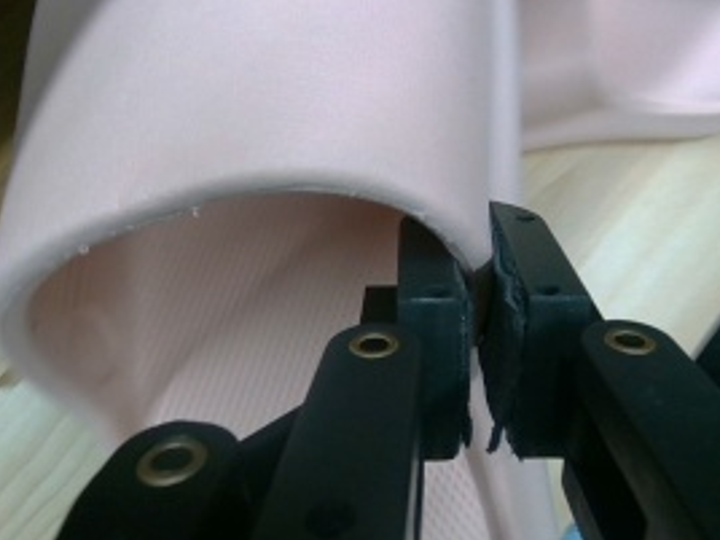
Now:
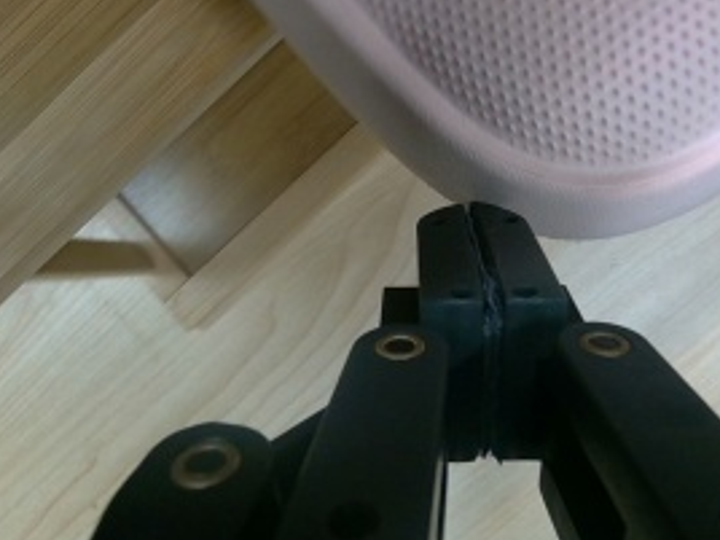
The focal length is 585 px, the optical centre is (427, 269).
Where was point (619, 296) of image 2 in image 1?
hidden
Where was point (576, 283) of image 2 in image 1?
hidden
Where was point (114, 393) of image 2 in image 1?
out of view
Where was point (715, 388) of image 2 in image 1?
hidden
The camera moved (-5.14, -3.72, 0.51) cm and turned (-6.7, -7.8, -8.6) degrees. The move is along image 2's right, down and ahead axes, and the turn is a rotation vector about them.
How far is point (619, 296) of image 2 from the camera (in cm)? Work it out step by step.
Same point in image 1: hidden, so can't triangulate
Estimated depth ≈ 31.0 cm
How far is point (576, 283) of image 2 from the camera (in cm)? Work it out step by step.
Same point in image 1: hidden, so can't triangulate
Estimated depth ≈ 31.0 cm
